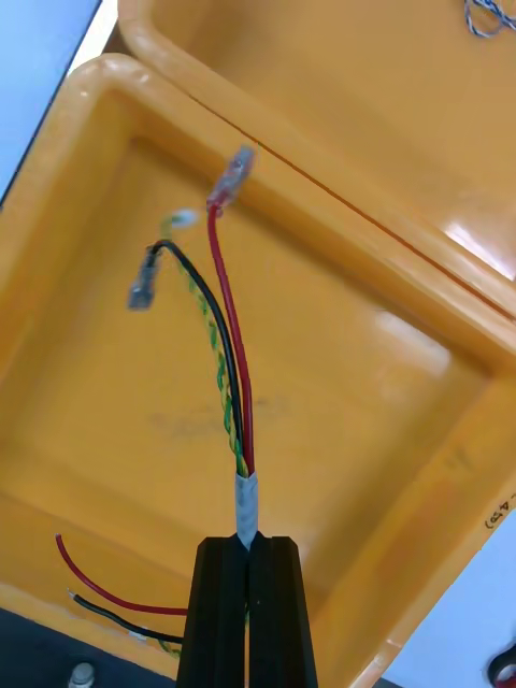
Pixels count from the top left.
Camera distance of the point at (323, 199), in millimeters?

Approx. 217 mm

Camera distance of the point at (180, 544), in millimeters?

Approx. 326 mm

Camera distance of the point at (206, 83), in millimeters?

Approx. 200 mm

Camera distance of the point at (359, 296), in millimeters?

Approx. 294 mm

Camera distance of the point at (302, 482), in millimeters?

Approx. 323 mm

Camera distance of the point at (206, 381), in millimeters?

Approx. 300 mm

